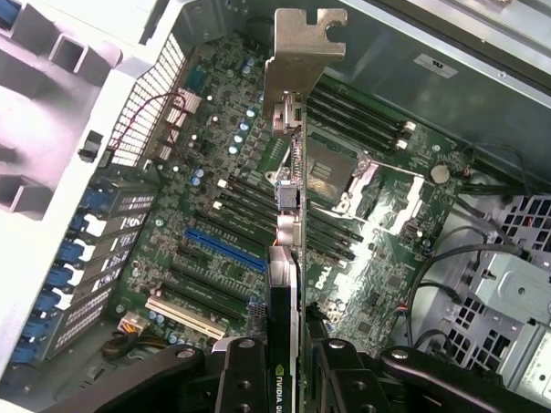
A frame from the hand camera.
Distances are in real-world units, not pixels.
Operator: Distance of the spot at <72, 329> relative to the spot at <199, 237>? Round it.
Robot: About 14 cm
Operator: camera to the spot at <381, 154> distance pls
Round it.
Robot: About 37 cm
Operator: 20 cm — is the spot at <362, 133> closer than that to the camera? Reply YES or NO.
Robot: NO
